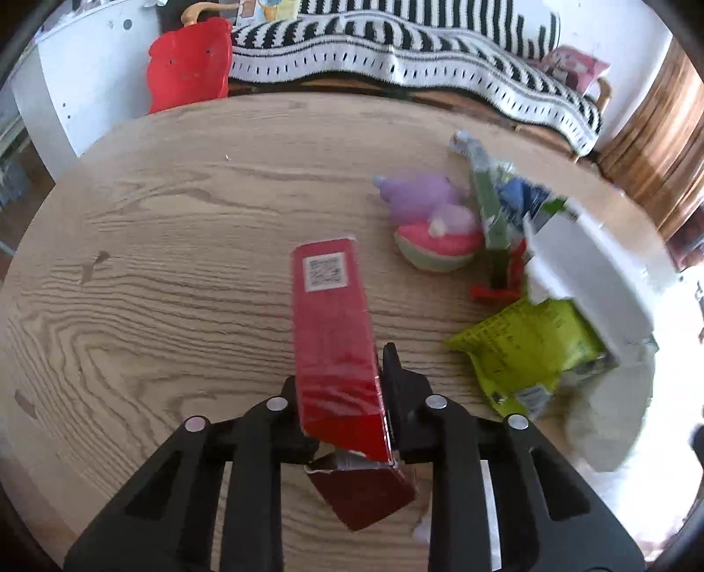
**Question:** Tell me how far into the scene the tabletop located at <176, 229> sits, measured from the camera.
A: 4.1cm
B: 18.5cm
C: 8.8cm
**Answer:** B

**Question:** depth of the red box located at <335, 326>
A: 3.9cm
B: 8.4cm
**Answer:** B

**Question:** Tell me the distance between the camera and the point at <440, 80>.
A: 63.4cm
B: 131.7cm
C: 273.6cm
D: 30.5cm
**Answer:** A

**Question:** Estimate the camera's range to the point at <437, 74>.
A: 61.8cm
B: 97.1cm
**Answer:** A

